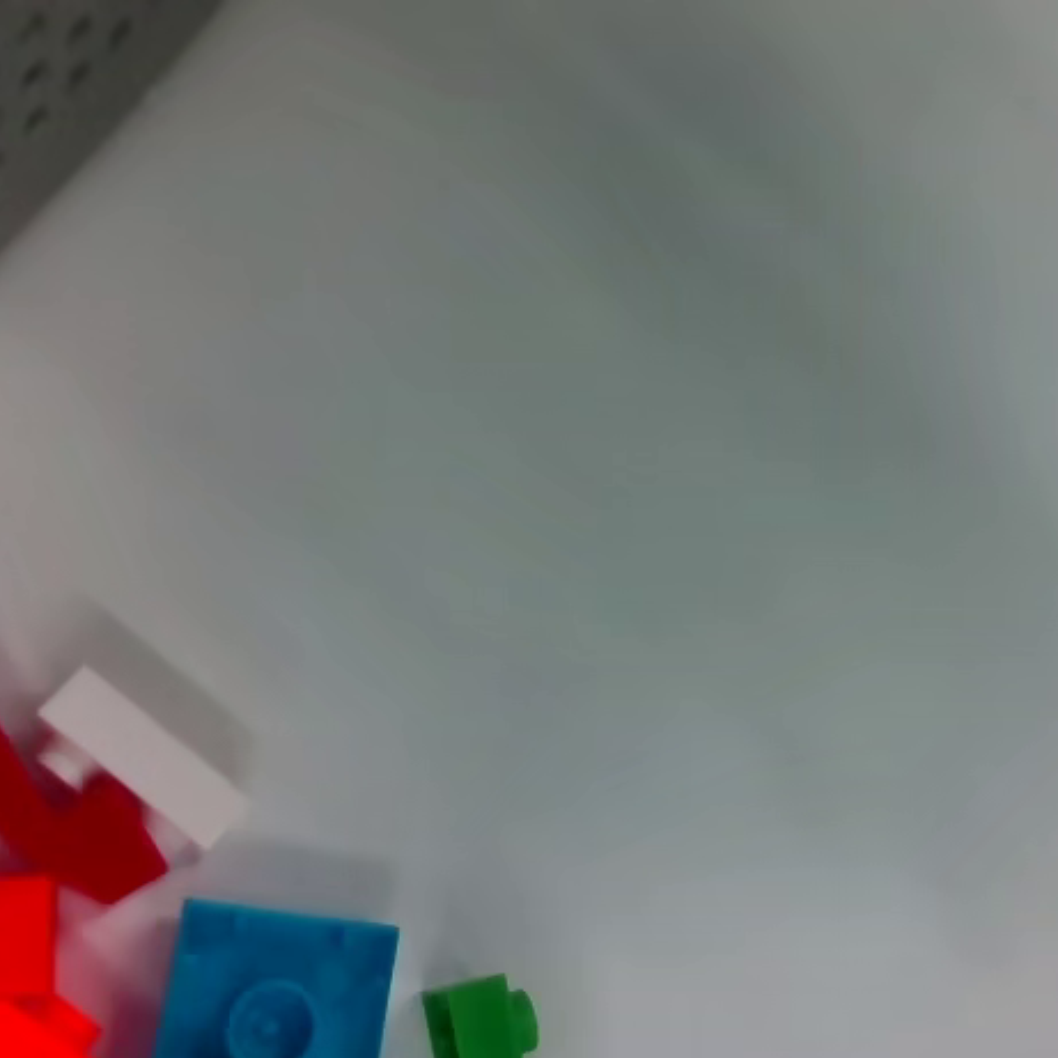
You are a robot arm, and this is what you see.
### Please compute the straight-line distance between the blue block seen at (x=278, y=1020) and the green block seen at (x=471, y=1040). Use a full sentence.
The blue block seen at (x=278, y=1020) and the green block seen at (x=471, y=1040) are 2.8 cm apart.

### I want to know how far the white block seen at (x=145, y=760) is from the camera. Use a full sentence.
The white block seen at (x=145, y=760) has a depth from the camera of 20.3 cm.

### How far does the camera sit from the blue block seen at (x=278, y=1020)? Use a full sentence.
The estimated depth of the blue block seen at (x=278, y=1020) from the camera is 20.3 cm.

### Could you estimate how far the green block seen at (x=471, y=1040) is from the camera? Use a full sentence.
The distance from the camera to the green block seen at (x=471, y=1040) comes out to 20.6 cm.

